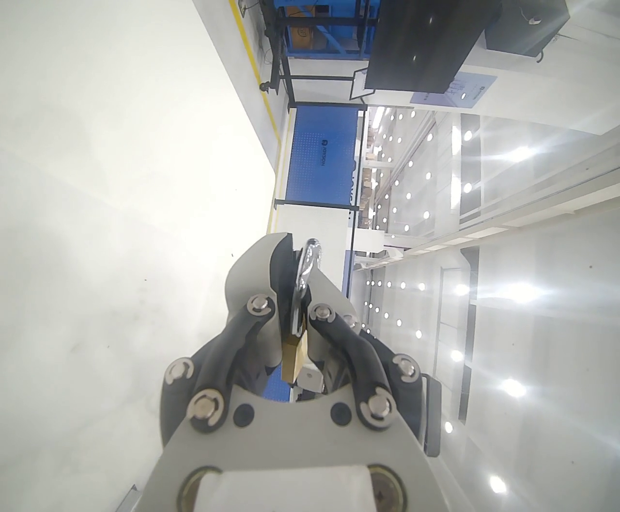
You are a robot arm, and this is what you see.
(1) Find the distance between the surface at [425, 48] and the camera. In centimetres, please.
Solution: 187.3 cm.
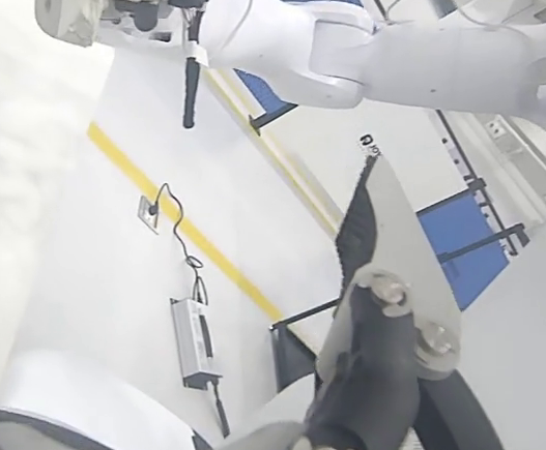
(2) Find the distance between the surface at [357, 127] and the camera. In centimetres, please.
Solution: 400.2 cm.
